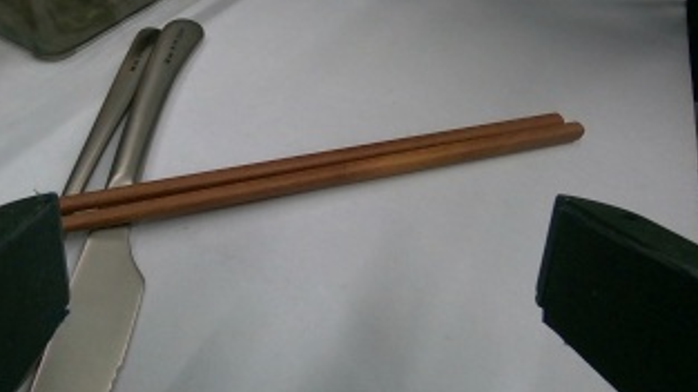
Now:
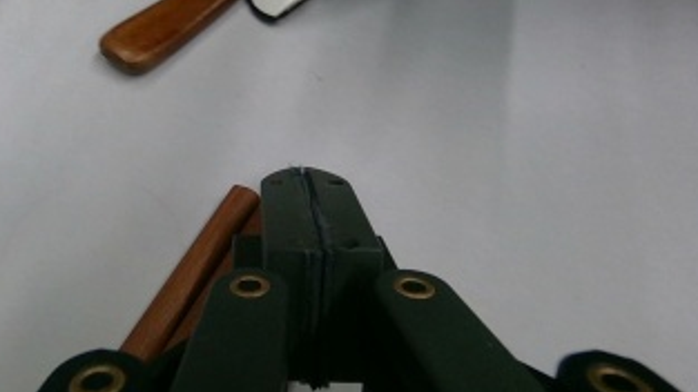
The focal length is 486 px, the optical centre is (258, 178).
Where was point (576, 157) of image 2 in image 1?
[580, 51]
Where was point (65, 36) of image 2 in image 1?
out of view
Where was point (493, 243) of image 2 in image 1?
[531, 64]
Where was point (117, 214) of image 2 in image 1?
[367, 21]
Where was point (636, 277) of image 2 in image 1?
[597, 88]
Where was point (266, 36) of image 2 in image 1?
out of view
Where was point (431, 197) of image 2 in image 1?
[504, 46]
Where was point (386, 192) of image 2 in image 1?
[484, 41]
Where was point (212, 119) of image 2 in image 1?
[407, 5]
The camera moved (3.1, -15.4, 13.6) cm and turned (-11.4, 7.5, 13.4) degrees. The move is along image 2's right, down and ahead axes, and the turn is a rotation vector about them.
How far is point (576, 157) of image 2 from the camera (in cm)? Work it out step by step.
In image 1: (580, 51)
Lens distortion: small
With the camera's turn undone = (580, 51) rotated by (11.4, -7.5, -13.4) degrees = (470, -113)
Disparity in y = -113 - 157 = -270 px
Pixels from centre = -113 - 178 = -291 px
Depth = (focal length * move down - pixels from centre * move ahead) / disparity = (486 * (-15.4) - (-291) * 13.6) / (-270) = (-7484.4 - (-3957.6)) / (-270) = -3526.8 / (-270) = 13.1 cm
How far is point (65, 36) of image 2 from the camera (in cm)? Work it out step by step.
In image 1: out of view, so can't triangulate
Depth by eye ≈ 14.0 cm
